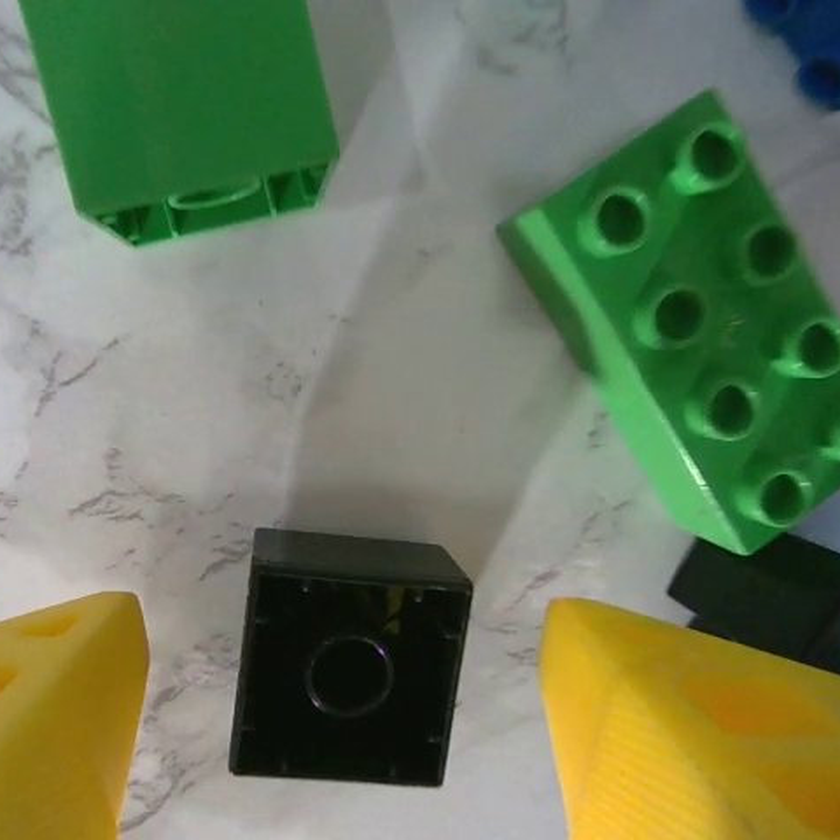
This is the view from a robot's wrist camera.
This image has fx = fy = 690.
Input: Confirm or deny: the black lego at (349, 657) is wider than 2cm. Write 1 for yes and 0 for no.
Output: 1
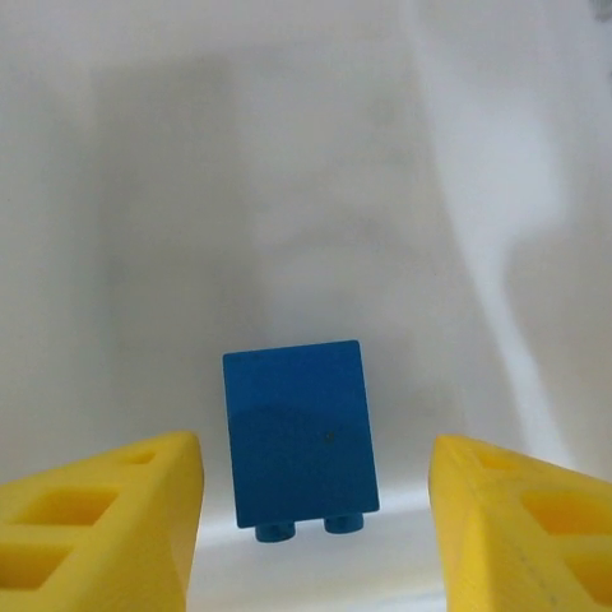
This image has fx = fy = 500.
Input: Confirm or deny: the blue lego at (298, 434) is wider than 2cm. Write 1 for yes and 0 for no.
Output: 1
